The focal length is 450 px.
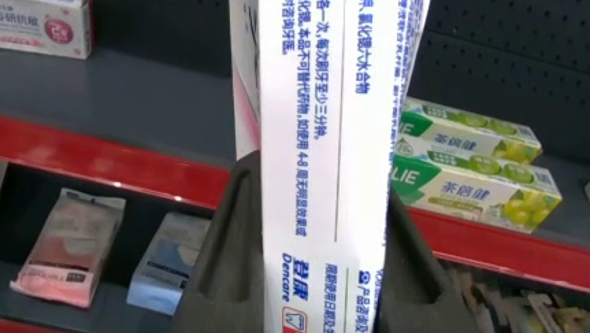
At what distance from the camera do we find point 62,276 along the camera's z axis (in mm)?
681

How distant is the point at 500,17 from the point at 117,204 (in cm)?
66.9

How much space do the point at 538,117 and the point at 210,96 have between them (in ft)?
1.525

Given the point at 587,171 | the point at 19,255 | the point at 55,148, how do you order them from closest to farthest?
the point at 55,148 → the point at 587,171 → the point at 19,255

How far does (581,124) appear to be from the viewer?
0.673m

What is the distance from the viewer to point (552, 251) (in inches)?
17.04

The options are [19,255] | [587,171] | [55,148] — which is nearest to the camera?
[55,148]

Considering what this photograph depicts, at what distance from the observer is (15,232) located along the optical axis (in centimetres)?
74.8

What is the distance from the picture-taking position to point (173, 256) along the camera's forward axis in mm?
746

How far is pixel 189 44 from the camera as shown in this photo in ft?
1.810

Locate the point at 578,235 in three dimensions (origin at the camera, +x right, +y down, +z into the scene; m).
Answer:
(0.269, 0.066, 0.447)

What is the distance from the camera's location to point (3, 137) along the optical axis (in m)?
0.387

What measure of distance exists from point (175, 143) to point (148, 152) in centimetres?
2.5

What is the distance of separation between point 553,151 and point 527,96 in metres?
0.128

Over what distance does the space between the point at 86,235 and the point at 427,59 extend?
0.606 m

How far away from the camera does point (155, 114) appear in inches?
16.71

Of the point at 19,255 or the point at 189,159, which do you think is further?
the point at 19,255

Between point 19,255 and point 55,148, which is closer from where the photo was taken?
point 55,148

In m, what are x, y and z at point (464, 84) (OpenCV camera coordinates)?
(0.238, -0.116, 0.666)

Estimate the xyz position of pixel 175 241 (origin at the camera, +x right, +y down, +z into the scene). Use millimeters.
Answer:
(-211, 132, 773)

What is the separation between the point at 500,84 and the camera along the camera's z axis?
669mm

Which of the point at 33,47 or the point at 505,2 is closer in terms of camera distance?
the point at 33,47

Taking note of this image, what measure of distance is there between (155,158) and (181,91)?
0.341 feet
